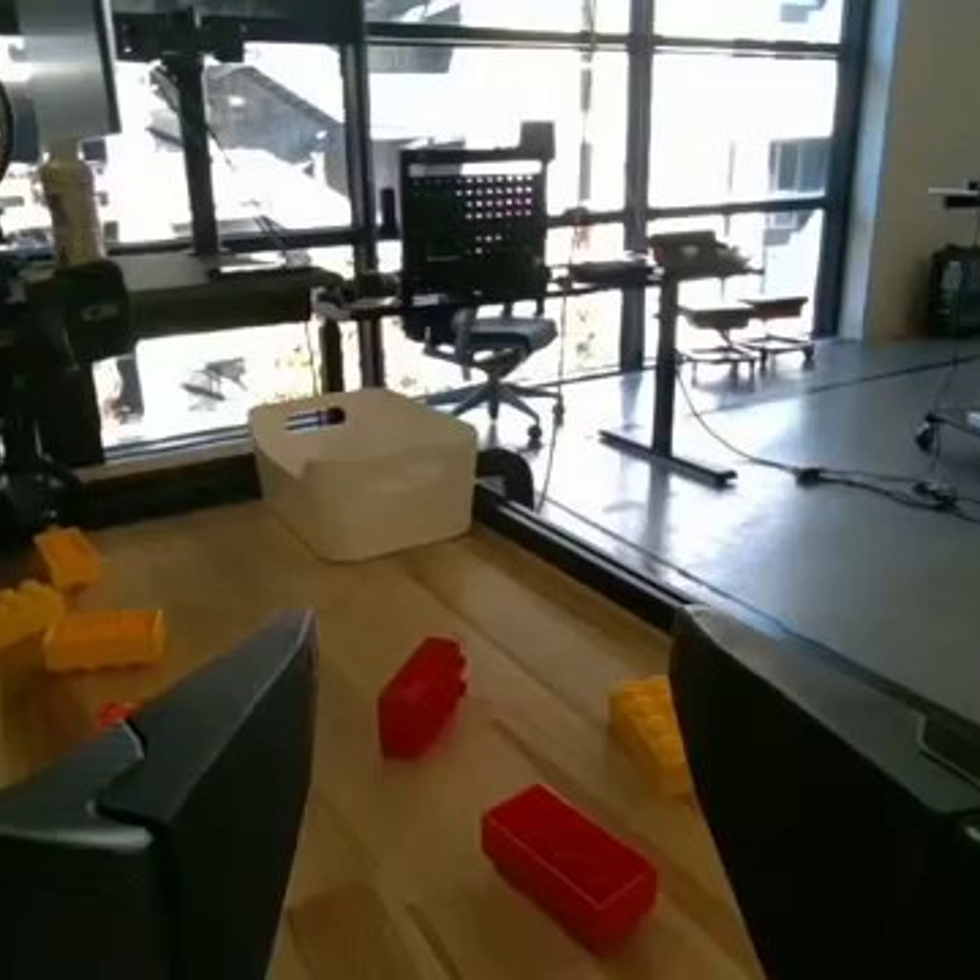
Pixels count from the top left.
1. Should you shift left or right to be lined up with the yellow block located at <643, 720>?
Right, no doubt.
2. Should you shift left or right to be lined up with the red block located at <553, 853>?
Right, no doubt.
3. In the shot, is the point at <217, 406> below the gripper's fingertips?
Nope.
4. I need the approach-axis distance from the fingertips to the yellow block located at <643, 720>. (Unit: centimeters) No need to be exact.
About 26 cm along the axis.
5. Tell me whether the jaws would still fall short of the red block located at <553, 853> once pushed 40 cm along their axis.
nope
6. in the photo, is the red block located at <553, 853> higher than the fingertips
Nope.
